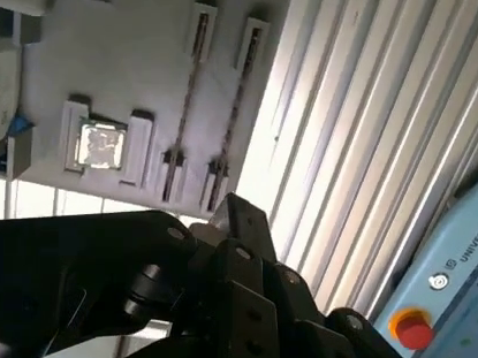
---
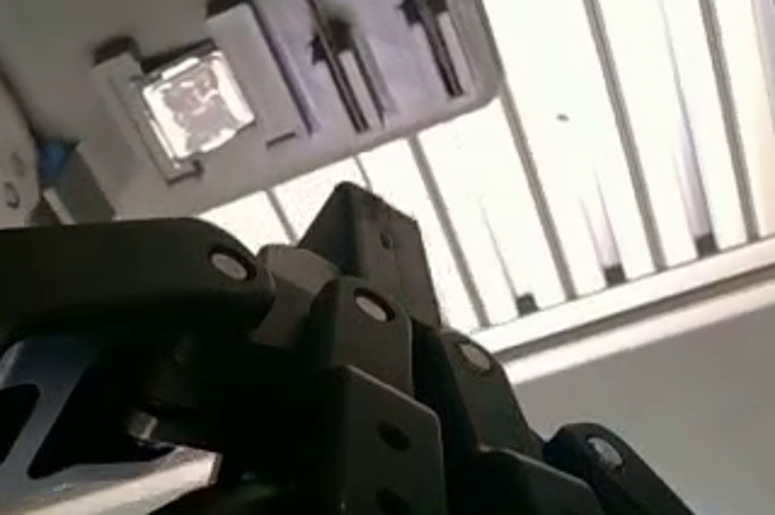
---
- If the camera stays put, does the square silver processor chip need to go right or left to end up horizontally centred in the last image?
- Right.
